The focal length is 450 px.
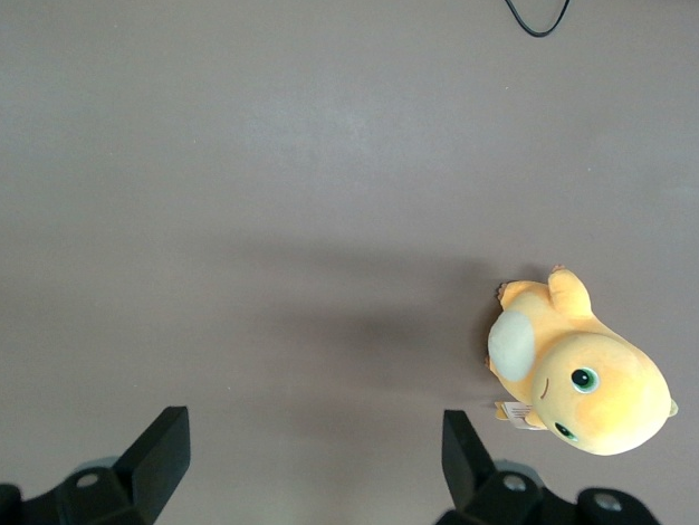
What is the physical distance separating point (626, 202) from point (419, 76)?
11.90 inches

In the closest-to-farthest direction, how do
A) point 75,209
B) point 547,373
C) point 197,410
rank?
point 547,373 < point 75,209 < point 197,410

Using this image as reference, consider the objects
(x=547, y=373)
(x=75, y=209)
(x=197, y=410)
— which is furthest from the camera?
(x=197, y=410)

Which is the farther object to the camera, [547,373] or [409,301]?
[409,301]

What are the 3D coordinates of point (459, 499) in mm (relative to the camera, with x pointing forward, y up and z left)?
(124, -66, -31)

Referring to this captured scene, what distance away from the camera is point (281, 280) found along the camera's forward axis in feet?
1.904

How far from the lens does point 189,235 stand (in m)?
0.567

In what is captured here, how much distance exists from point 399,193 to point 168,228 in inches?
11.63

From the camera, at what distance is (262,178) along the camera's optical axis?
551 millimetres

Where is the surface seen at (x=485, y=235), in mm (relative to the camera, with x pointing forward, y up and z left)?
(563, 35, -173)

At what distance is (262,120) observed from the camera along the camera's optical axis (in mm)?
536

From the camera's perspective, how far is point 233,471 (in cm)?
63.9

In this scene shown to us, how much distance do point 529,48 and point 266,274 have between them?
42.1cm

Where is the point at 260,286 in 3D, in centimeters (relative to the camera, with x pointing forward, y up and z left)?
(58.2, -3.1, 11.6)

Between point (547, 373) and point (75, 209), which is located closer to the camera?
point (547, 373)

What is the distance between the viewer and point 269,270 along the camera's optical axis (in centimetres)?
57.8

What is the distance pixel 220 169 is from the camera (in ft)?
1.800

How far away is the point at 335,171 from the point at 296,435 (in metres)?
0.369

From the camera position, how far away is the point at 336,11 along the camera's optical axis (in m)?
0.513

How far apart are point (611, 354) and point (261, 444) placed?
46.0 centimetres

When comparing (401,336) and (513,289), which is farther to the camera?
(401,336)

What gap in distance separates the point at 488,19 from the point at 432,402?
497mm

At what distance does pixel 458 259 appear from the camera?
0.571 m
